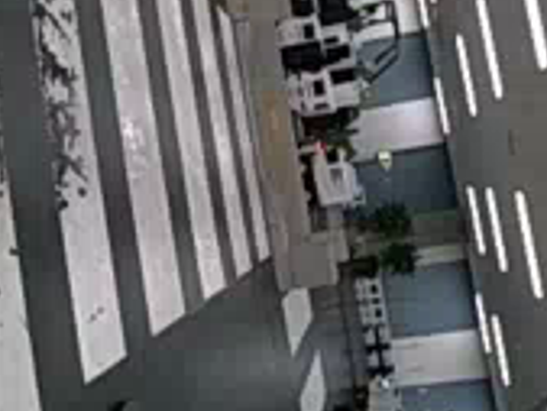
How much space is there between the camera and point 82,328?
2.53m

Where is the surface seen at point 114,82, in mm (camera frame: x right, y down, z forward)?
(-741, -573, 3190)

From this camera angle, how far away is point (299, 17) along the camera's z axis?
9.01m

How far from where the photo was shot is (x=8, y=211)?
212.0cm

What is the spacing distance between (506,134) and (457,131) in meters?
3.98

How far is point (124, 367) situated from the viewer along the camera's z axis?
2855 mm

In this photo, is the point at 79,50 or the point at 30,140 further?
the point at 79,50

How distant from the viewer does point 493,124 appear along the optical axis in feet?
29.82

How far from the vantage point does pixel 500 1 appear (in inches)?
296.90

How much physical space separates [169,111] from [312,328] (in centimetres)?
491.8

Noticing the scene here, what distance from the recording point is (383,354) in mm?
14221

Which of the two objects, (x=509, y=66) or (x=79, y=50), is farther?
(x=509, y=66)

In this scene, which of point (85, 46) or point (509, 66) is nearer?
point (85, 46)

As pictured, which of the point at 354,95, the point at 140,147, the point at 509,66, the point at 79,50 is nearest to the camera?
the point at 79,50

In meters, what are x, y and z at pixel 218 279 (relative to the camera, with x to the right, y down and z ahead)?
(-0.356, 0.460, 4.468)

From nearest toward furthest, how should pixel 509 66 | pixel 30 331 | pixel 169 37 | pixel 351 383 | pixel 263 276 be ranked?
pixel 30 331 < pixel 169 37 < pixel 263 276 < pixel 509 66 < pixel 351 383

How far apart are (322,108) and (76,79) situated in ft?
22.47

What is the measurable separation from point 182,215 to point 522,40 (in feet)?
14.83

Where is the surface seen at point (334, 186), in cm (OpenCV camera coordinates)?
(77.1, -26.7, 920.0)

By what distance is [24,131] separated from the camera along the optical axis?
7.523ft

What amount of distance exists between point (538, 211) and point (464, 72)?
345.9 cm

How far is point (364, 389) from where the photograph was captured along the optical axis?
41.618 feet

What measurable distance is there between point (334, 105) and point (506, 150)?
2309 millimetres
